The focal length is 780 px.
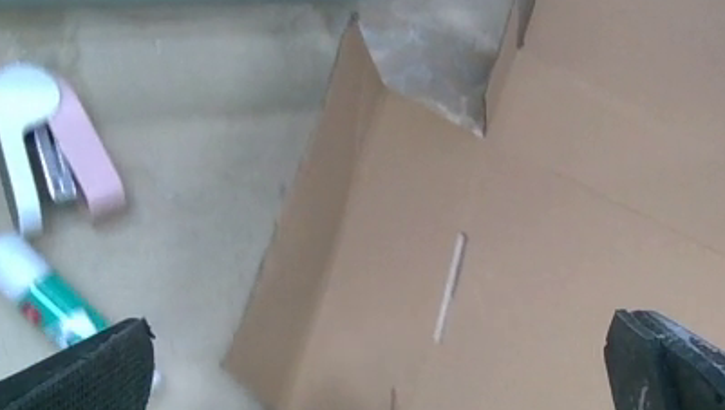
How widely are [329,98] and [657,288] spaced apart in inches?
8.92

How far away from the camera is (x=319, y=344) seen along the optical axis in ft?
1.18

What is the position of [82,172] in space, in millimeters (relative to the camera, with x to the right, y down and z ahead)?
(-112, -13, 324)

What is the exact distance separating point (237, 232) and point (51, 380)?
0.25m

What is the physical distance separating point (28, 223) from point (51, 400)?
0.22 metres

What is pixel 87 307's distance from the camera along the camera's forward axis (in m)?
0.31

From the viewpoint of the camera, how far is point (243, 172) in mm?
375

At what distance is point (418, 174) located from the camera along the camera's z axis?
0.41m

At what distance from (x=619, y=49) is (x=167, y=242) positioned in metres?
0.32

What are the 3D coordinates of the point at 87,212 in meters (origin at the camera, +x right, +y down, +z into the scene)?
(-0.111, 0.003, 0.329)

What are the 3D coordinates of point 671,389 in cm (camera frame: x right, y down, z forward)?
(5.0, 3.0, 12.2)

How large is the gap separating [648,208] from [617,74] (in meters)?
0.09

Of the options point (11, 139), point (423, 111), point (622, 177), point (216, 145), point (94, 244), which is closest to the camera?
point (11, 139)

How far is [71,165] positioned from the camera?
0.32 meters

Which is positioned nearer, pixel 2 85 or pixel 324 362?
pixel 2 85

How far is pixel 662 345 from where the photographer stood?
125mm

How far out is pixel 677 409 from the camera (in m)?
0.12

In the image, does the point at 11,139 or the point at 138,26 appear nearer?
the point at 11,139

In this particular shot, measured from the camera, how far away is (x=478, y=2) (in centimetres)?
46.7

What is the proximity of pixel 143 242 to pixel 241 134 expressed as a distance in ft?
0.23

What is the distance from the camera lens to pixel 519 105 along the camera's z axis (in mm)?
450

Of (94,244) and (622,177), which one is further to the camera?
(622,177)

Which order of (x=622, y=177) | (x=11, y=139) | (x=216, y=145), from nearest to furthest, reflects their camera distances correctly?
(x=11, y=139) → (x=216, y=145) → (x=622, y=177)
